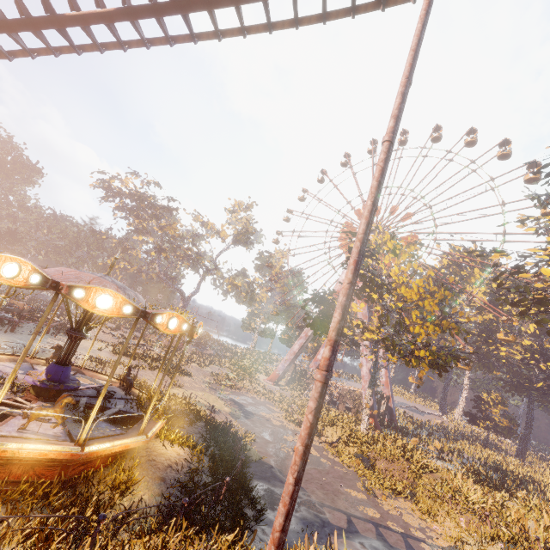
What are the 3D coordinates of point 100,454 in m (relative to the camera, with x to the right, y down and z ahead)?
(-4.48, 4.59, 7.05)

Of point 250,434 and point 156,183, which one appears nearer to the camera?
point 250,434

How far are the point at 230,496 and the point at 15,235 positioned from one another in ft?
239

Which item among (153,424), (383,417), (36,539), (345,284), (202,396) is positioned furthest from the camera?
(383,417)

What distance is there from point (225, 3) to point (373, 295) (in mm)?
20928

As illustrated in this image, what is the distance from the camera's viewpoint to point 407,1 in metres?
8.77

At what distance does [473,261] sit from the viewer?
197 ft

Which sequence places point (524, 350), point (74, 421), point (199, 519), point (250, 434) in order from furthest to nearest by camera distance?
point (524, 350) > point (250, 434) > point (74, 421) > point (199, 519)

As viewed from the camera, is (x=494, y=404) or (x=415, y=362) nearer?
(x=415, y=362)

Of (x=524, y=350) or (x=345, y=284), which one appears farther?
(x=524, y=350)

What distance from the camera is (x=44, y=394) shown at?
29.1 feet

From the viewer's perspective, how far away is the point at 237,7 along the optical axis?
342 inches

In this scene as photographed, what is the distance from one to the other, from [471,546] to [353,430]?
11588mm

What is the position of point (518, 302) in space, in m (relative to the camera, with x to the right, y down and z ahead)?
(20.61, 2.29, 23.27)

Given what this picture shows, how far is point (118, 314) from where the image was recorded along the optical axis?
23.3 feet

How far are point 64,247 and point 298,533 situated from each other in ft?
292

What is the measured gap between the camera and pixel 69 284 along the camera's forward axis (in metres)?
6.53

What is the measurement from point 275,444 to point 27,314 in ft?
84.0

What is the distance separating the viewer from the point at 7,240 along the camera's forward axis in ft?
177

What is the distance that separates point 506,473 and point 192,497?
121 ft

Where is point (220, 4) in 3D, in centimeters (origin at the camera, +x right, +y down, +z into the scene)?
(-168, -830, 845)

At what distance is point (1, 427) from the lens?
6.62m

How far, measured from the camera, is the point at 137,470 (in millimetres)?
7977
